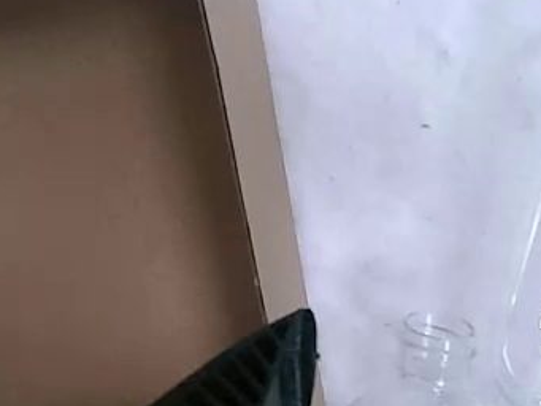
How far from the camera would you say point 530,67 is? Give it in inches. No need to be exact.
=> It's 7 inches away.
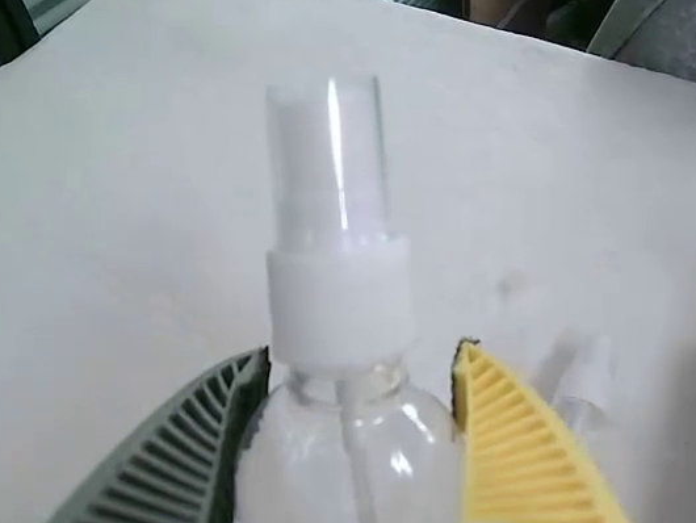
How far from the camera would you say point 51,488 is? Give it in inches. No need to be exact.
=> It's 10 inches away.
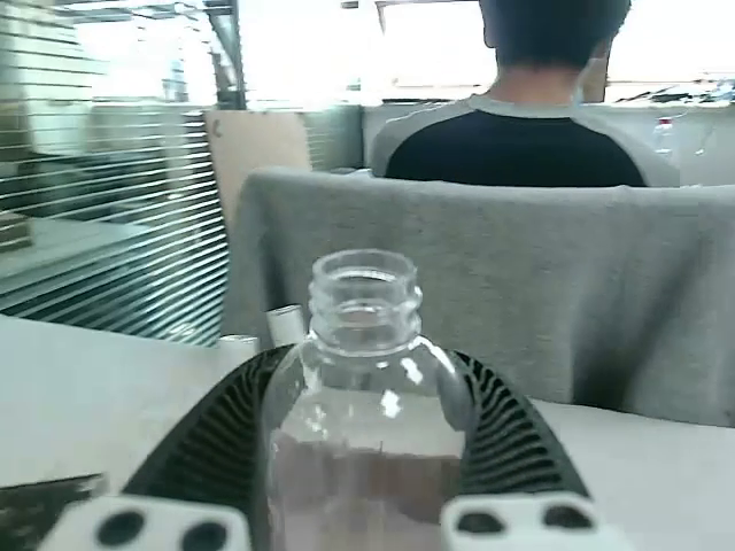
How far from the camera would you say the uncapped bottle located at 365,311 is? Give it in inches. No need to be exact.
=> It's 4 inches away.
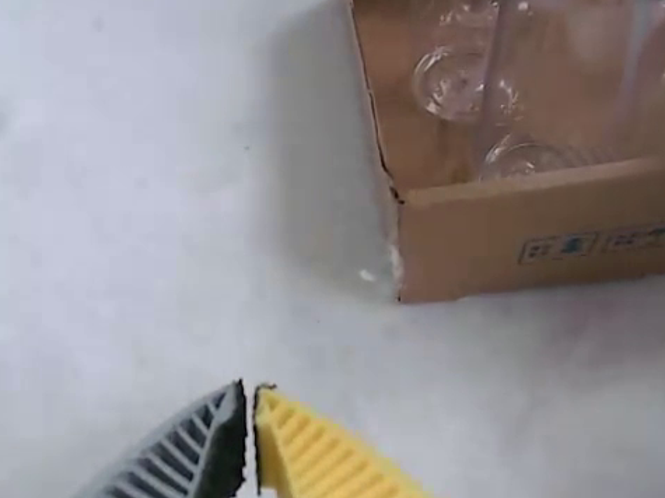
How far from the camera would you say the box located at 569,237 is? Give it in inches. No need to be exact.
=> It's 7 inches away.
